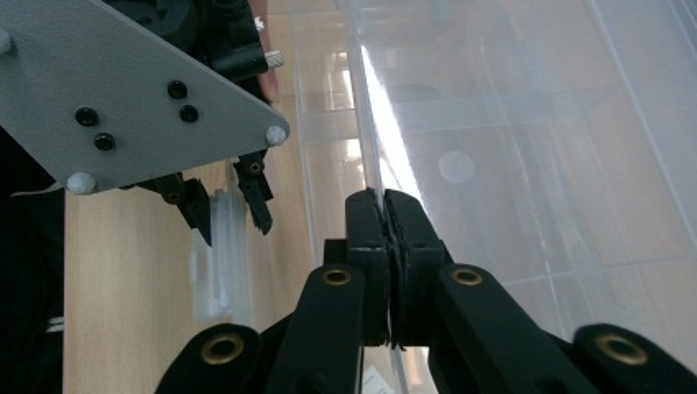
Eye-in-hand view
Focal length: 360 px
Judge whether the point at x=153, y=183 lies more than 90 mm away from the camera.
yes
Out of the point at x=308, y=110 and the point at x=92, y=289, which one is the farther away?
the point at x=308, y=110
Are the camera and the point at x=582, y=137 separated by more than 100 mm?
yes
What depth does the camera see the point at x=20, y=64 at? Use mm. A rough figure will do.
about 80 mm
